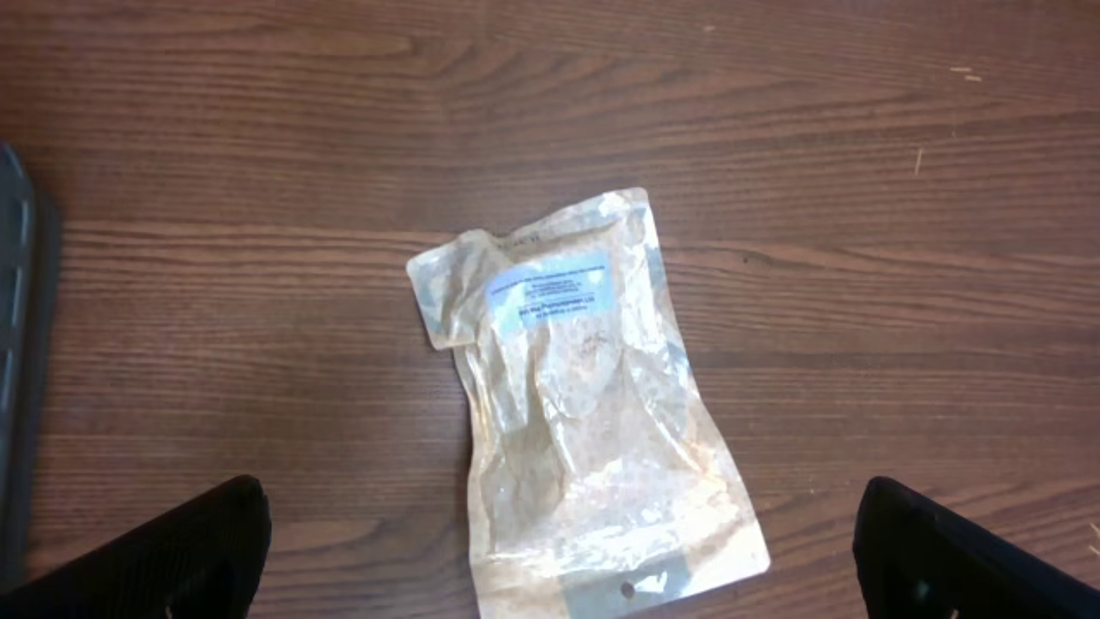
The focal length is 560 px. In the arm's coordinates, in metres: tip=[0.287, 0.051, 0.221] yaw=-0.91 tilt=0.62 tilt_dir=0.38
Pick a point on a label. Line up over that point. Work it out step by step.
Label: pixel (556, 289)
Going straight down, the gripper lands at: (473, 425)
Offset right in the picture ≈ 0.042 m
Offset up in the picture ≈ 0.075 m
Picture right, in the arm's axes = (cos(yaw), sin(yaw)) = (cos(-0.91), sin(-0.91)) = (0.614, -0.790)
Picture up, in the arm's axes = (-sin(yaw), cos(yaw)) = (0.790, 0.614)
Move = offset right × picture right + offset up × picture up = 0.042 × (0.614, -0.790) + 0.075 × (0.790, 0.614) = (0.085, 0.013) m
Target = tip + move = (0.287, 0.051) + (0.085, 0.013) = (0.372, 0.064) m
Length of the move = √(0.085² + 0.013²) = 0.086 m
Lined up already (within 0.02 m)? 0.086 ≥ 0.02, so no
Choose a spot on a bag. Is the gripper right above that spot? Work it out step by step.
Bag: pixel (616, 530)
Going straight down, the gripper lands at: (473, 425)
Offset right in the picture ≈ 0.076 m
Offset up in the picture ≈ -0.053 m
Picture right, in the arm's axes = (cos(yaw), sin(yaw)) = (cos(-0.91), sin(-0.91)) = (0.614, -0.790)
Picture up, in the arm's axes = (-sin(yaw), cos(yaw)) = (0.790, 0.614)
Move = offset right × picture right + offset up × picture up = 0.076 × (0.614, -0.790) + (-0.053) × (0.790, 0.614) = (0.005, -0.093) m
Target = tip + move = (0.287, 0.051) + (0.005, -0.093) = (0.292, -0.042) m
Length of the move = √(0.005² + (-0.093)²) = 0.093 m
Lined up (within 0.02 m)? 0.093 ≥ 0.02, so no
